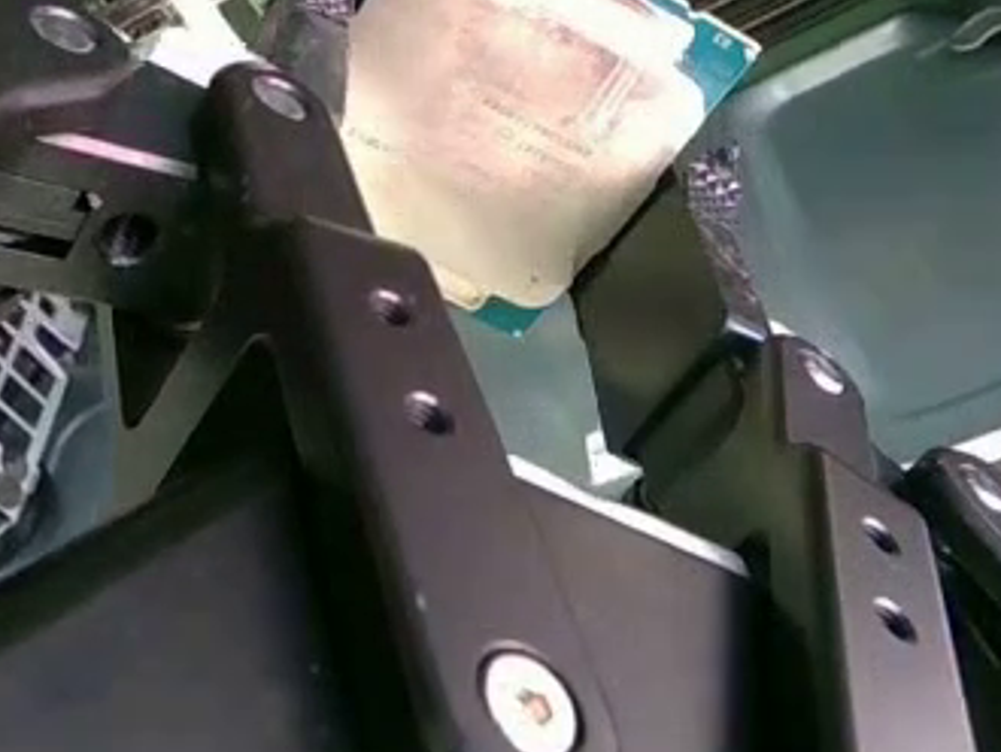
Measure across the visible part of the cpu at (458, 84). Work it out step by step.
True size ≈ 4.2 cm
Edge pixels: (351, 21), (646, 196)
Size in pixels = √((646 − 351)² + (196 − 21)²) = 343 px
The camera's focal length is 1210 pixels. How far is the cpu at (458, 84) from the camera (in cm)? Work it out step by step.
Depth = focal length × true size ÷ size in pixels = 1210 × 4.2 ÷ 343 = 14.8 cm
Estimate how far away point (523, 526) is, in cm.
7.4
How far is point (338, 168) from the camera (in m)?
0.106
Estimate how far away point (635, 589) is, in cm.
8.4
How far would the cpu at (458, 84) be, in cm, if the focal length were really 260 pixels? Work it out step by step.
Depth = focal length × true size ÷ size in pixels = 260 × 4.2 ÷ 343 = 3.2 cm
